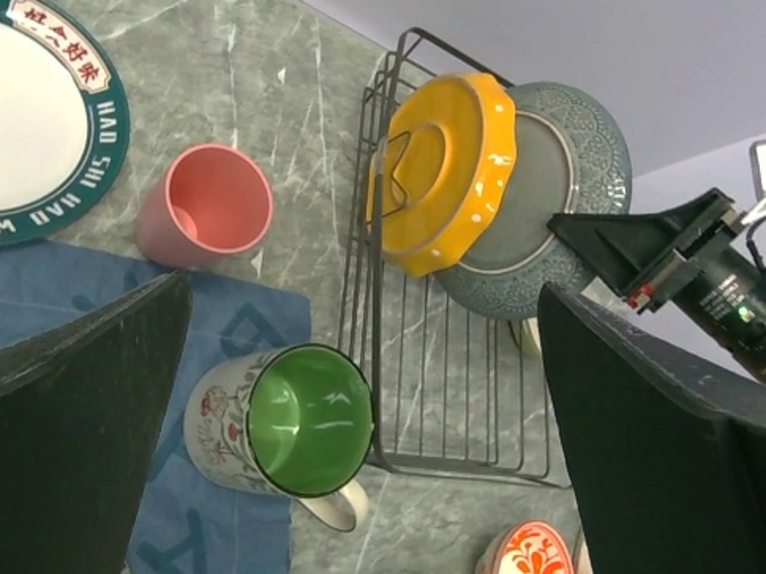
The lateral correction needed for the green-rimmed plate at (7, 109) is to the left.
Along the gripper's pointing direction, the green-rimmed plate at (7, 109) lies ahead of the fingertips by 258 mm.
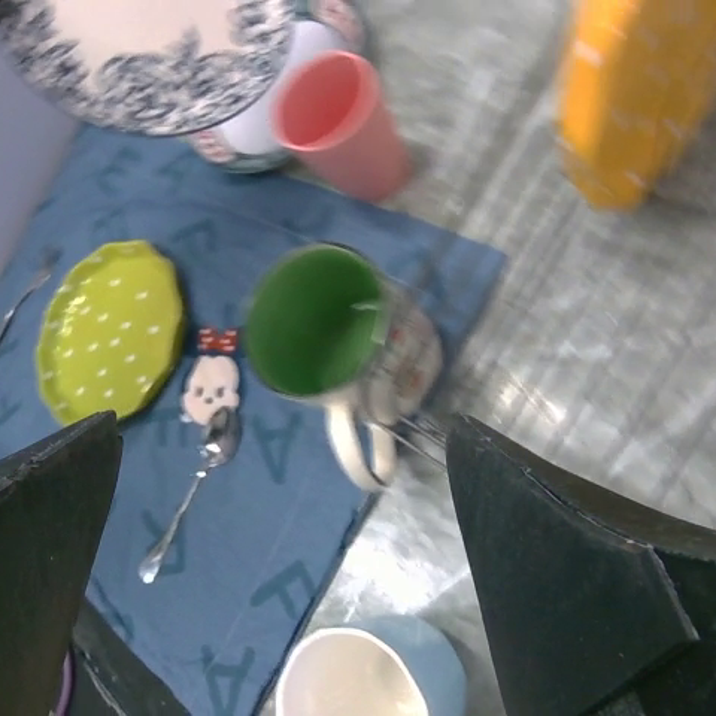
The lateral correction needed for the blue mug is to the right.
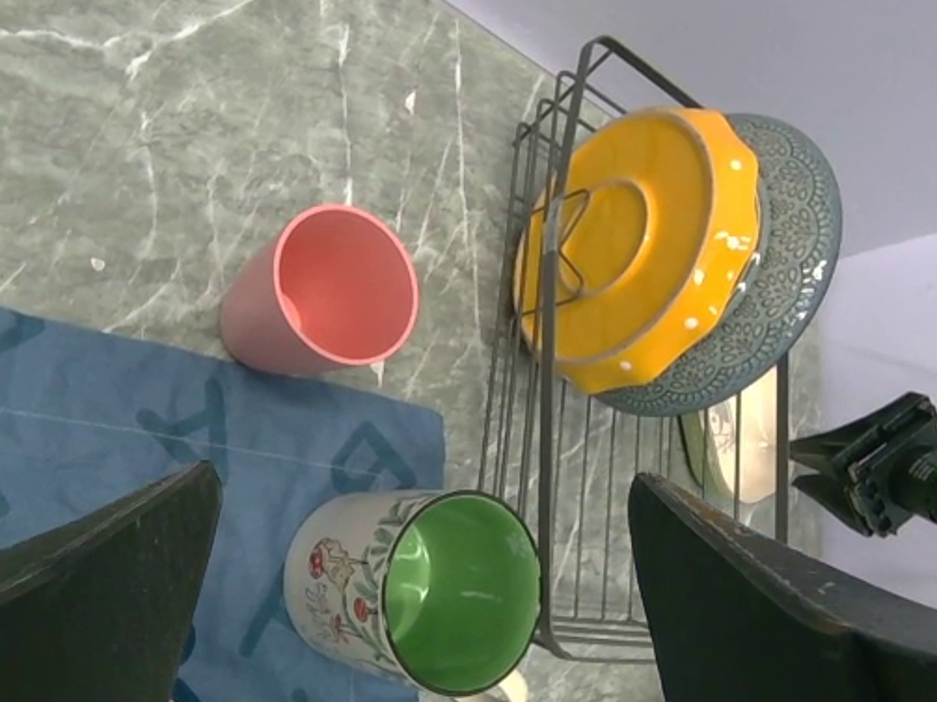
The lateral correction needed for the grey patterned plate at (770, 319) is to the right.
